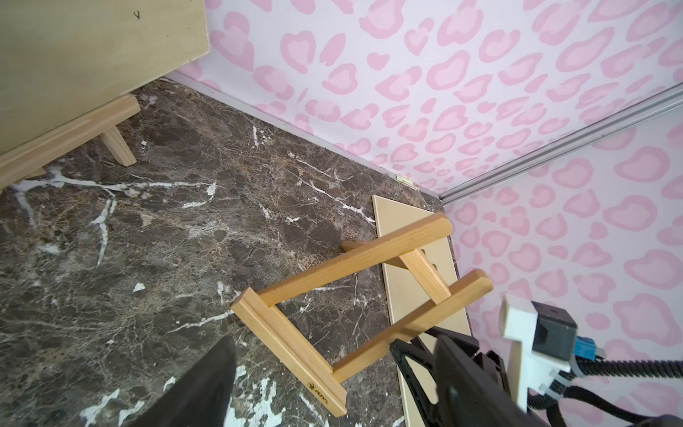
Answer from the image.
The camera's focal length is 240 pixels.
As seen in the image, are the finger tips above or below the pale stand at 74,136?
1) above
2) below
2
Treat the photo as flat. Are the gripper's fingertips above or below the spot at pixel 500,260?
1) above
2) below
2
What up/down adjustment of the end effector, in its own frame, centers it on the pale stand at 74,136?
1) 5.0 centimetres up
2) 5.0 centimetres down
1
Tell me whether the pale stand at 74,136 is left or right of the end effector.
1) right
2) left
2
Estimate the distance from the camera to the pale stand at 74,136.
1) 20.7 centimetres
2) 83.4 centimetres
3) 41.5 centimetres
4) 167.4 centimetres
1
